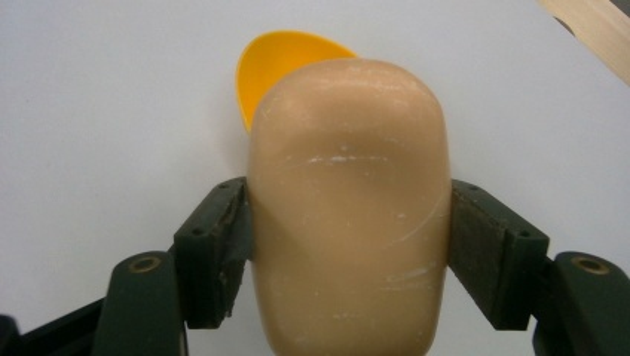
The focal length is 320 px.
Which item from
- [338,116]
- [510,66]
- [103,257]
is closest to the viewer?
[338,116]

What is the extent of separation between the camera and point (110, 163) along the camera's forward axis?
0.656ft

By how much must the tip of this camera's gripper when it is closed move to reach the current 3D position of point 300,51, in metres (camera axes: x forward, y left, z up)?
(0.068, 0.016, 0.078)

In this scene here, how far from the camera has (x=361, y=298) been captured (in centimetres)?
8.1

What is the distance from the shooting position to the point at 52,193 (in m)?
0.192

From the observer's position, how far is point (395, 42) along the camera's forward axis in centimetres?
24.2

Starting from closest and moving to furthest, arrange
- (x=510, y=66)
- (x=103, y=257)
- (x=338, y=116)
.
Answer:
(x=338, y=116)
(x=103, y=257)
(x=510, y=66)

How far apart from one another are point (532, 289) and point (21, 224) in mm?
246

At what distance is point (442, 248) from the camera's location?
0.086 meters

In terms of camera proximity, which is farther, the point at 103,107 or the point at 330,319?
the point at 103,107

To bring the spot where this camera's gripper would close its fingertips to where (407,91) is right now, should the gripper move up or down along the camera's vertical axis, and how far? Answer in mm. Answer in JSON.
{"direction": "up", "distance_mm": 28}

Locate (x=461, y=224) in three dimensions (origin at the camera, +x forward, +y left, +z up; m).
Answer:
(0.084, -0.038, -0.012)

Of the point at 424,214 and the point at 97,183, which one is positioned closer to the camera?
the point at 424,214

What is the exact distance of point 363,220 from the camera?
3.14 inches

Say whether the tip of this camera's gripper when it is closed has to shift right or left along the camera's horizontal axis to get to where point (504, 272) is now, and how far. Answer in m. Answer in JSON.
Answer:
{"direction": "right", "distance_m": 0.032}

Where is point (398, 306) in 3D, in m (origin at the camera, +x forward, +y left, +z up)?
(0.083, -0.022, -0.033)

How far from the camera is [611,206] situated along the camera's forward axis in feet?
0.710

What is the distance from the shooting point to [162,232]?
191 millimetres

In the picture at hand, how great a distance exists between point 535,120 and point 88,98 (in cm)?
30.9

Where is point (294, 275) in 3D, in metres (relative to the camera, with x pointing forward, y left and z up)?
(0.083, 0.005, -0.025)

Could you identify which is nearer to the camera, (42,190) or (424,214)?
(424,214)

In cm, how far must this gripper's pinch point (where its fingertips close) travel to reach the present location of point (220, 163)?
11.6

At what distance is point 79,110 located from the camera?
208 millimetres

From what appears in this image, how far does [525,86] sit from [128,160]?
11.11 inches

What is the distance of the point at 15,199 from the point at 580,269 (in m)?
0.261

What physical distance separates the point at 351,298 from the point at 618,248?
8.95 inches

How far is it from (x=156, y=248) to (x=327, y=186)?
15.0 centimetres
